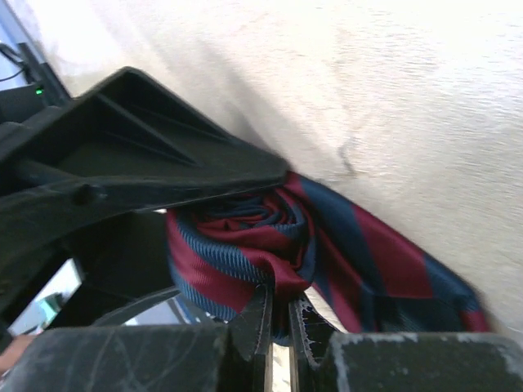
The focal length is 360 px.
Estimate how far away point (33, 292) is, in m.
0.158
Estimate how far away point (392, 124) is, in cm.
11.4
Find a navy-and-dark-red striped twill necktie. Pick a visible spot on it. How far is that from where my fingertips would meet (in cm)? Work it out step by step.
Where the fingertips would meet: pixel (282, 288), depth ≈ 14.6 cm
Navy-and-dark-red striped twill necktie: pixel (290, 236), depth ≈ 13.8 cm
Ahead = object depth - fingertip depth = 13.8 - 14.6 = -0.8 cm
Right of the fingertips ≈ 0.3 cm
Down from the fingertips ≈ -2.2 cm
Straight-line distance = √(ahead² + right² + down²) = √((-0.8)² + 0.3² + (-2.2)²) = 2.4 cm
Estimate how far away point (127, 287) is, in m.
0.171
